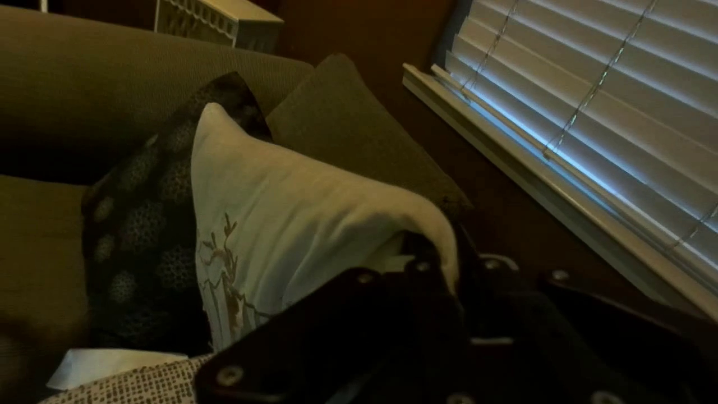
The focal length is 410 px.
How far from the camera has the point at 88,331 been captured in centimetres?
65.9

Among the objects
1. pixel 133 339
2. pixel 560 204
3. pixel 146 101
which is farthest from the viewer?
pixel 146 101

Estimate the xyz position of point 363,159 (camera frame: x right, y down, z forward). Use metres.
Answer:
(0.002, -0.085, 0.764)

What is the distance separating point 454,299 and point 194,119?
0.88m

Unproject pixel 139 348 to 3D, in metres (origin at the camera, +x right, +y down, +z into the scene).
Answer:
(-0.349, 0.226, 0.647)

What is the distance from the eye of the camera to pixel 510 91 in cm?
92.0

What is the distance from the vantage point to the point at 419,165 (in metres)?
0.71

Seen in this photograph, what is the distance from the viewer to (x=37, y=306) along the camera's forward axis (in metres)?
0.67

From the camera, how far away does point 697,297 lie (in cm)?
58.9

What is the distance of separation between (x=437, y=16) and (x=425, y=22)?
4.9cm

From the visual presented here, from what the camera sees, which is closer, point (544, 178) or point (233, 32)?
point (544, 178)

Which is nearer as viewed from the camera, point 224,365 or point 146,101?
point 224,365

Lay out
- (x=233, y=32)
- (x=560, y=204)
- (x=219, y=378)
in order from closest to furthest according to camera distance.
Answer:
(x=219, y=378) < (x=560, y=204) < (x=233, y=32)

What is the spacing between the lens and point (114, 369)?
23.83 inches

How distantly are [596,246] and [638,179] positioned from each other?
0.14 meters

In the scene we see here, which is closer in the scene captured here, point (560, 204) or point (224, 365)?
point (224, 365)

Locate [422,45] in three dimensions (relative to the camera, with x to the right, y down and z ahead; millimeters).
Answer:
(171, -454, 1173)

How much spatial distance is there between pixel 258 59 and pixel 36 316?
828 mm

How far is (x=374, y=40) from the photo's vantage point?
1377mm

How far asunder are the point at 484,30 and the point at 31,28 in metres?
1.05

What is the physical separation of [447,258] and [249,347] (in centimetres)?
7.6

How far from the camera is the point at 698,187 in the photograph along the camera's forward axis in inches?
25.07

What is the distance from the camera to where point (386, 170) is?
727 mm
